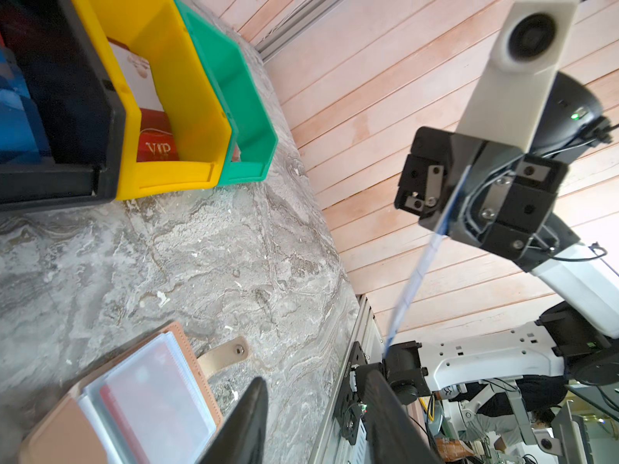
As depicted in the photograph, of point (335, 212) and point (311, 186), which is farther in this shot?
point (335, 212)

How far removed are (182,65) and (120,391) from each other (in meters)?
0.29

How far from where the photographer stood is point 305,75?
0.74 m

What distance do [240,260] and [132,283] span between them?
14.2 cm

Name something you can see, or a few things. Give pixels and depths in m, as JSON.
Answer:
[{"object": "yellow bin", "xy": [178, 177], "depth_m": 0.258}, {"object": "pale card", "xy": [135, 76], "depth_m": 0.278}]

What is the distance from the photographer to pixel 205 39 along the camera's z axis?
0.34 metres

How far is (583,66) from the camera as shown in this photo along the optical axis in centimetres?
55.3

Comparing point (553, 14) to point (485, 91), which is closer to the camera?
point (553, 14)

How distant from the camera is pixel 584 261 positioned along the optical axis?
280 millimetres

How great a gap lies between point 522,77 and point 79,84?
286 millimetres

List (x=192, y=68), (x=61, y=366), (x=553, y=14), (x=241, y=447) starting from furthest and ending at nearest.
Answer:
(x=192, y=68)
(x=61, y=366)
(x=553, y=14)
(x=241, y=447)

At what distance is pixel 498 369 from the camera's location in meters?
0.39

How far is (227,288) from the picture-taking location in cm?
31.8

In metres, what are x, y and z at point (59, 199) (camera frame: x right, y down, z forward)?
(-0.161, -0.020, 0.172)

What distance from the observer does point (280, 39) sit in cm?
71.7

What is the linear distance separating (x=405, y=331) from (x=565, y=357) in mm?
465

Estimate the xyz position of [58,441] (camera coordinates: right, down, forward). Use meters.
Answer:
(-0.141, 0.110, 0.147)

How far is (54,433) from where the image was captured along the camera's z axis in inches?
5.78
